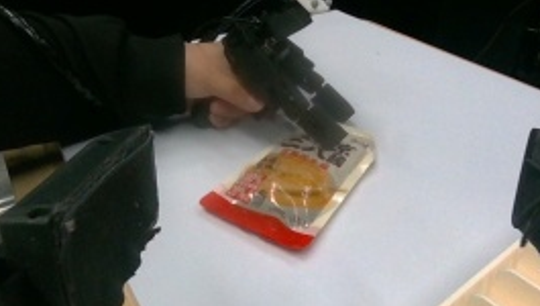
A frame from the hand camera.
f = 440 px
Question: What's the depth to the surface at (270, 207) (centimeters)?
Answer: ~34.0 cm

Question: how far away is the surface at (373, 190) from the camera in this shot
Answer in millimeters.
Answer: ~368 mm

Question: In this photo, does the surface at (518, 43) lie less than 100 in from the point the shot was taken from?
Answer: Yep

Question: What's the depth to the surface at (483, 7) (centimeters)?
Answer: ~146.7 cm

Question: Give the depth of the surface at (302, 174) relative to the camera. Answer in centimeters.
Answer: ~35.7 cm

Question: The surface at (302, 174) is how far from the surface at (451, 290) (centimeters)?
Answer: ~13.7 cm

